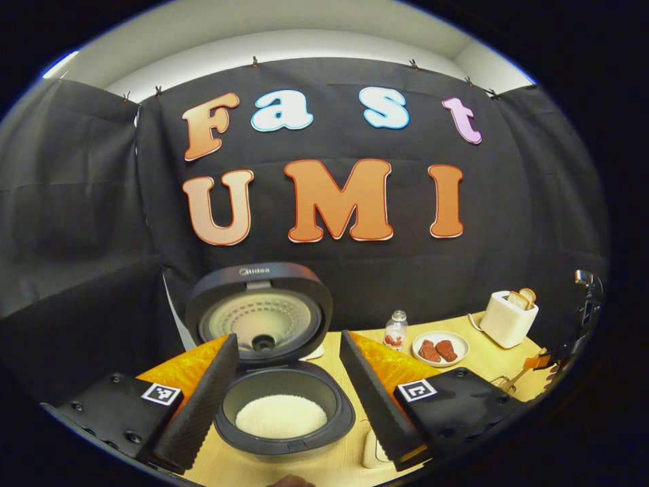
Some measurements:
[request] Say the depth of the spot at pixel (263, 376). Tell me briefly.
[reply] The z-distance from the camera to the spot at pixel (263, 376) is 13.6 inches.
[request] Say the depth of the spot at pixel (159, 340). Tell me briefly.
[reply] The z-distance from the camera to the spot at pixel (159, 340) is 27.6 inches.
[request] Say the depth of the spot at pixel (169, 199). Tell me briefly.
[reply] The z-distance from the camera to the spot at pixel (169, 199) is 29.4 inches.
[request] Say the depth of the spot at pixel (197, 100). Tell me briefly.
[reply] The z-distance from the camera to the spot at pixel (197, 100) is 24.6 inches.
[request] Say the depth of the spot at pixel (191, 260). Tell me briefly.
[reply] The z-distance from the camera to the spot at pixel (191, 260) is 32.6 inches.
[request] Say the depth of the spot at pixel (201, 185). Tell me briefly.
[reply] The z-distance from the camera to the spot at pixel (201, 185) is 28.1 inches.
